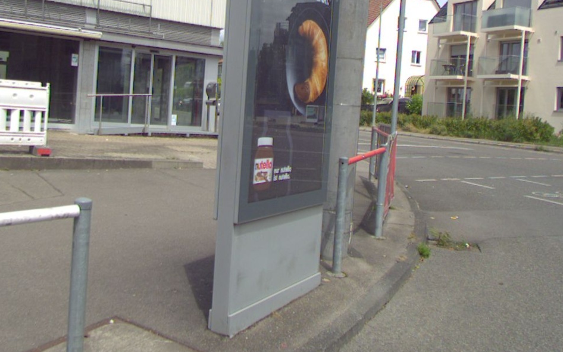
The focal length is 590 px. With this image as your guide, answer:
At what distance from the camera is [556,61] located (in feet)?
116

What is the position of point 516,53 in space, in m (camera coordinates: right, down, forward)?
(14.06, -7.24, 37.58)

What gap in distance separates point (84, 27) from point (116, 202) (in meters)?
8.50

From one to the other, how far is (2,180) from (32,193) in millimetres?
862

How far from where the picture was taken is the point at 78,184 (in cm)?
778

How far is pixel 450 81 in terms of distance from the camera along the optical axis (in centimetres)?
4040

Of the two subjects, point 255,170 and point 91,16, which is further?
point 91,16

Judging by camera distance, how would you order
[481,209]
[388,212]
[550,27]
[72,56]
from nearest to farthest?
[388,212]
[481,209]
[72,56]
[550,27]

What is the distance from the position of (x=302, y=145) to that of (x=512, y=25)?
1401 inches

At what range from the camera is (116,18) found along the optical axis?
48.6ft

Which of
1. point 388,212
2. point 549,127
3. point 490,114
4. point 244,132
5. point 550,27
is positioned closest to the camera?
point 244,132

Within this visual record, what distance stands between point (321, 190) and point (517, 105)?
3516 cm

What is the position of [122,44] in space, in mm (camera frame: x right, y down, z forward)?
(-4208, -3343, 15070)

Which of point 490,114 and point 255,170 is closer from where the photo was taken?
point 255,170

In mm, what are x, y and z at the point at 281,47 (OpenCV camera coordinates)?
(-6, -817, 3885)

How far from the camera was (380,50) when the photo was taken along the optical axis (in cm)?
5539

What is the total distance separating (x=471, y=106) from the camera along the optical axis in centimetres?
4086

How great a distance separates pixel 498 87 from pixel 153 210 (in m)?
35.4

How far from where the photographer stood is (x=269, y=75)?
3745mm

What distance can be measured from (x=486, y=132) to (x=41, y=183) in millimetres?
29598

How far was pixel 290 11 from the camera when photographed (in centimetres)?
394

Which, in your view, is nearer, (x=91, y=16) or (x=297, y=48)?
(x=297, y=48)

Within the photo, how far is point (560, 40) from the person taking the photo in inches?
1378
